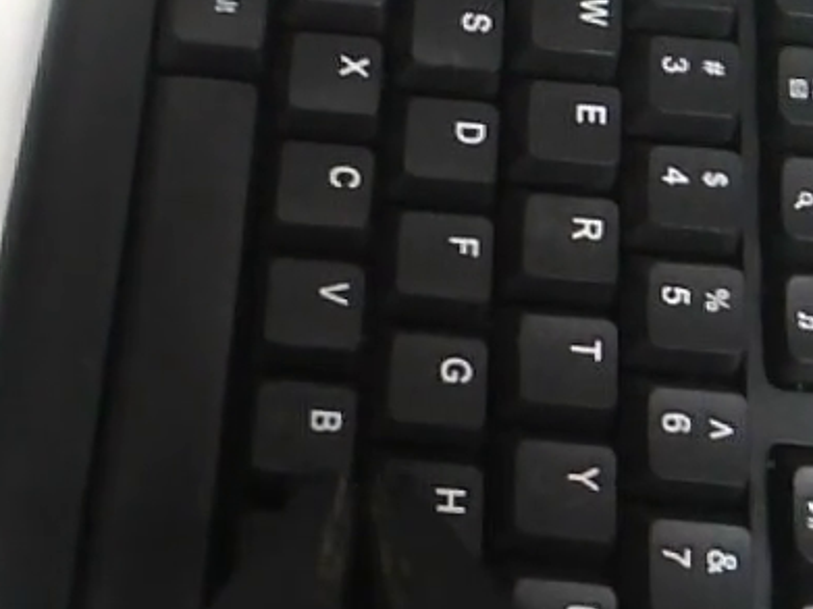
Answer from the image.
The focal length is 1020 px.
Given the gripper's current pointing direction, how far ahead of the fingertips is the keyboard at (483,177)?
Options: 57 millimeters | 32 millimeters
Answer: 57 millimeters
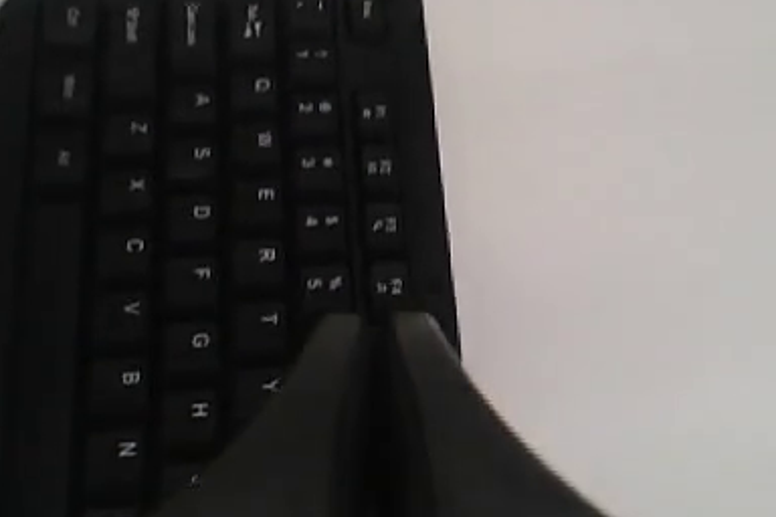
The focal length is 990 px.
Given the gripper's current pointing direction, how far ahead of the fingertips is the keyboard at (205,160)?
Options: 184 millimeters | 375 millimeters | 90 millimeters
Answer: 184 millimeters
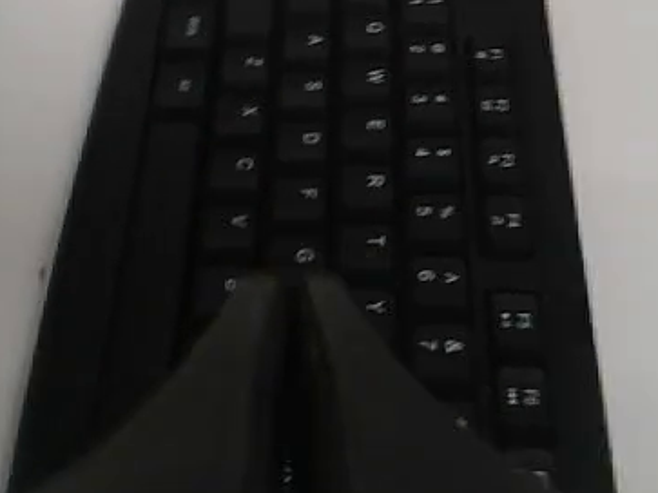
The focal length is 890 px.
Given the gripper's current pointing direction, how far ahead of the fingertips is the keyboard at (338,107)?
Options: 108 millimeters | 158 millimeters
Answer: 158 millimeters
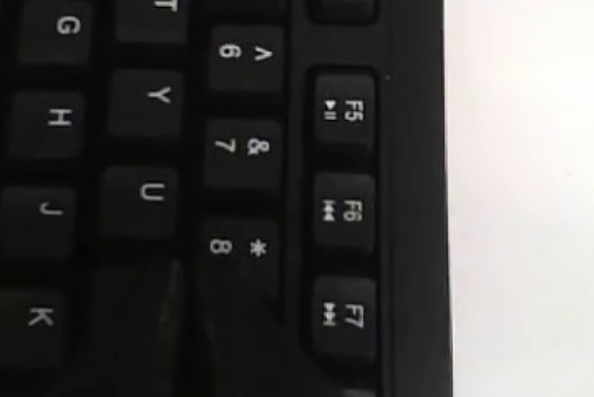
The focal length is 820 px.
Given the gripper's current pointing direction, how far ahead of the fingertips is the keyboard at (88,17)?
Options: 61 millimeters | 29 millimeters | 42 millimeters | 20 millimeters
Answer: 61 millimeters
